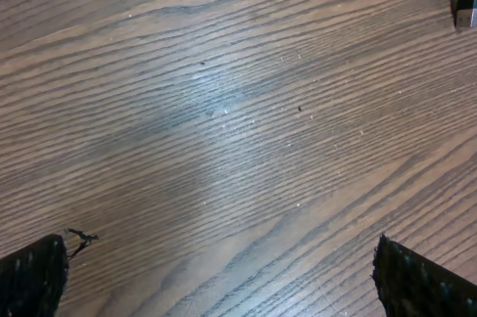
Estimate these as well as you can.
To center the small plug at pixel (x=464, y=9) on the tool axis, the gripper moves 0.176 meters to the right and 0.058 meters up.
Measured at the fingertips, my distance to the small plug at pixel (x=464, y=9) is 0.257 meters.
